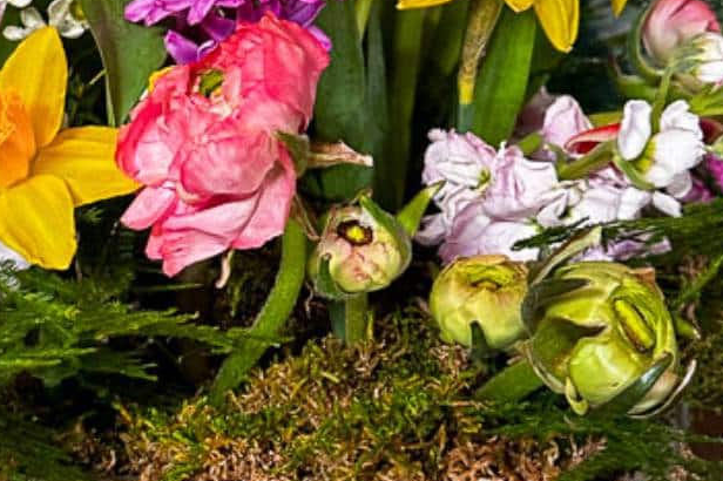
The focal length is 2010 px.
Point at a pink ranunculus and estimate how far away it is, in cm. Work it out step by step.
Pixel: (221, 143)
Edge pixels: (157, 261), (290, 20)
Size in the image = sqrt((290 - 157)^2 + (261 - 20)^2) = 275 px
Actual size: about 7.2 cm
Distance = focal length * actual size / size in the image = 2010 * 7.2 / 275 = 52.6 cm
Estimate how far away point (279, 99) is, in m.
0.52
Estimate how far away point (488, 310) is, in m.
0.54
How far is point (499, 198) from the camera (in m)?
0.59
